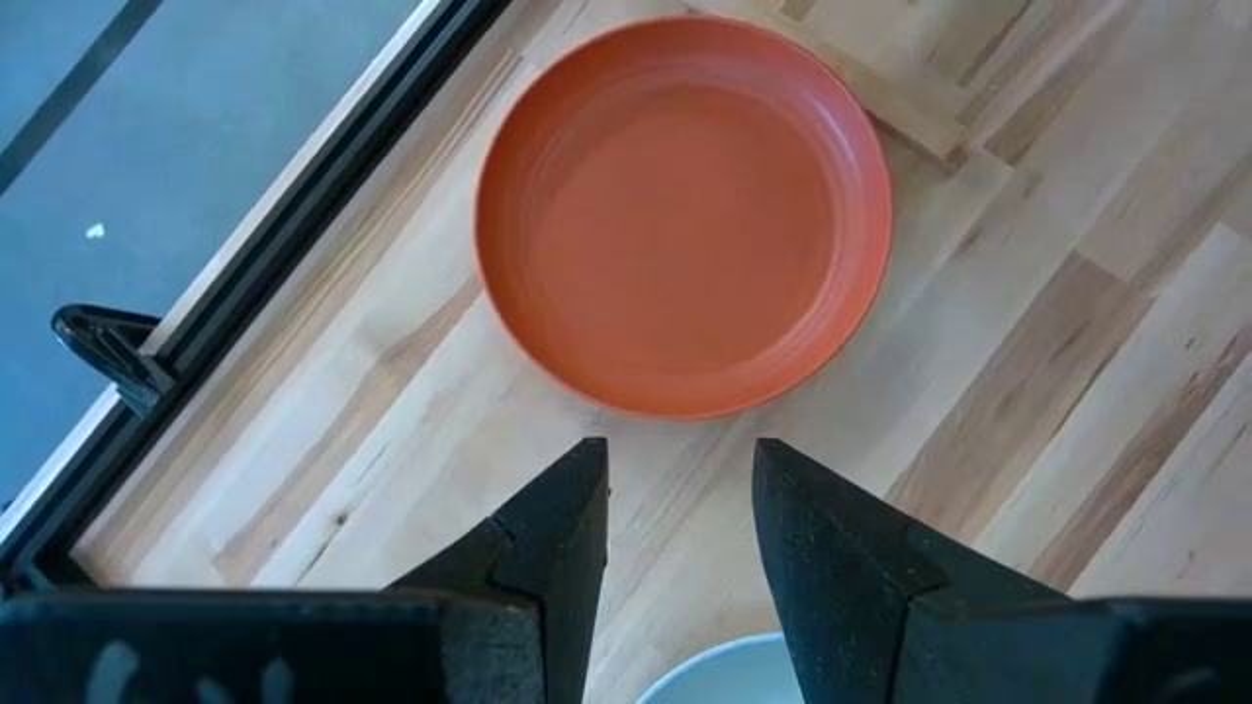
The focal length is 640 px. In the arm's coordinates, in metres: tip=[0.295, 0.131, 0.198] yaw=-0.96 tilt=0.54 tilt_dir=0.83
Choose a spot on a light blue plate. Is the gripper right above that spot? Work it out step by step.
Light blue plate: pixel (740, 673)
Spot straight below the gripper: (707, 470)
Offset right in the picture ≈ 0.013 m
Offset up in the picture ≈ -0.091 m
Picture right, in the arm's axes = (cos(yaw), sin(yaw)) = (cos(-0.96), sin(-0.96)) = (0.574, -0.819)
Picture up, in the arm's axes = (-sin(yaw), cos(yaw)) = (0.819, 0.574)
Move = offset right × picture right + offset up × picture up = 0.013 × (0.574, -0.819) + (-0.091) × (0.819, 0.574) = (-0.067, -0.063) m
Goal = tip + move = (0.295, 0.131) + (-0.067, -0.063) = (0.228, 0.068) m
Length of the move = √((-0.067)² + (-0.063)²) = 0.092 m
Lined up (within 0.02 m)? 0.092 ≥ 0.02, so no
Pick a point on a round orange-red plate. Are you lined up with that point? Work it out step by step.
Round orange-red plate: pixel (685, 188)
Spot straight below the gripper: (707, 470)
Offset right in the picture ≈ -0.007 m
Offset up in the picture ≈ 0.143 m
Picture right, in the arm's axes = (cos(yaw), sin(yaw)) = (cos(-0.96), sin(-0.96)) = (0.574, -0.819)
Picture up, in the arm's axes = (-sin(yaw), cos(yaw)) = (0.819, 0.574)
Move = offset right × picture right + offset up × picture up = -0.007 × (0.574, -0.819) + 0.143 × (0.819, 0.574) = (0.113, 0.088) m
Goal = tip + move = (0.295, 0.131) + (0.113, 0.088) = (0.408, 0.219) m
Length of the move = √(0.113² + 0.088²) = 0.143 m
Lined up (within 0.02 m)? 0.143 ≥ 0.02, so no
